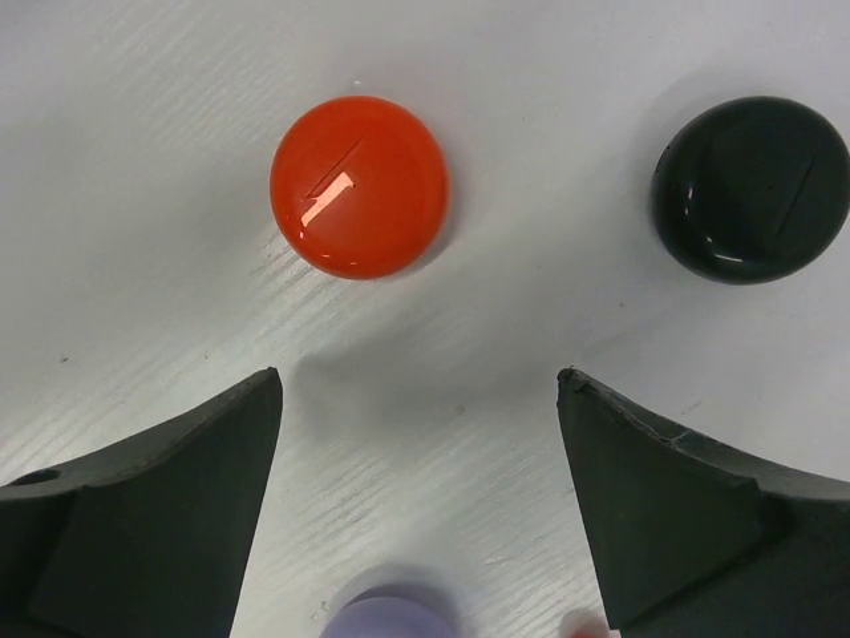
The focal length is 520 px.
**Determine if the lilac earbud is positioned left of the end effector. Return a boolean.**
True

